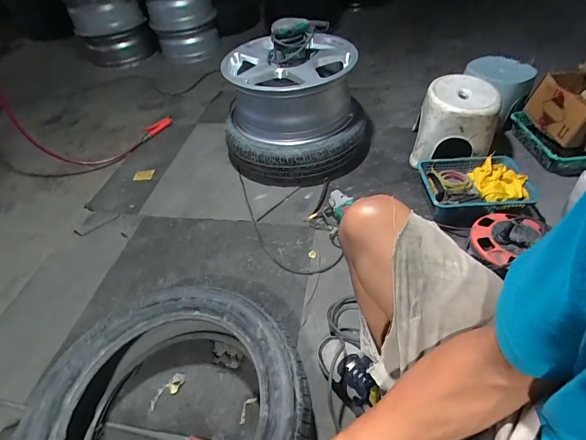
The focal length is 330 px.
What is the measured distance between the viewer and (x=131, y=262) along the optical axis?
1036 millimetres

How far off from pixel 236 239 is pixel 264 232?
92mm

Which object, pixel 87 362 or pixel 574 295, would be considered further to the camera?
pixel 87 362

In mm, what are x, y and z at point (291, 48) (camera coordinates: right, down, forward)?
(-4, -578, 1112)

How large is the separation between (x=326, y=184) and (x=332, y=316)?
0.489 m

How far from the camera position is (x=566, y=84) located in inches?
43.40

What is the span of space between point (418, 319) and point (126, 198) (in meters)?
1.268

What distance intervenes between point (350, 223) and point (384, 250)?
5.8cm

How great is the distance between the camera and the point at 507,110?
3.941 feet

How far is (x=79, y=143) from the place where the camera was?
1551 mm

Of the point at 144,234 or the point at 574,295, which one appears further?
the point at 144,234

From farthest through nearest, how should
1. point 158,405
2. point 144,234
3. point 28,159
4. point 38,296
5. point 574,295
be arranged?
point 28,159
point 144,234
point 38,296
point 158,405
point 574,295

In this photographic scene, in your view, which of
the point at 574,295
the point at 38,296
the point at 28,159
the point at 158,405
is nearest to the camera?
the point at 574,295

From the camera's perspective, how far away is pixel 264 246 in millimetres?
1032

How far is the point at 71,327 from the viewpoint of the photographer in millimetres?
867

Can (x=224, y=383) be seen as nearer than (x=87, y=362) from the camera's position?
No

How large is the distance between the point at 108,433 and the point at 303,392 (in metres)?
0.447

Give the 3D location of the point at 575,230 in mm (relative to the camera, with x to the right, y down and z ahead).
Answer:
(215, 8, 250)

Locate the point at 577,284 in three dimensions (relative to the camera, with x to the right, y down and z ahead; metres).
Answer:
(0.211, 0.048, 0.245)

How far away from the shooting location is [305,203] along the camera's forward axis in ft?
3.773

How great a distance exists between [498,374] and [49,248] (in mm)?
1281

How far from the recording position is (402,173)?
3.953 feet

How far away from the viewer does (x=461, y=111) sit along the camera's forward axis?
1.040 m
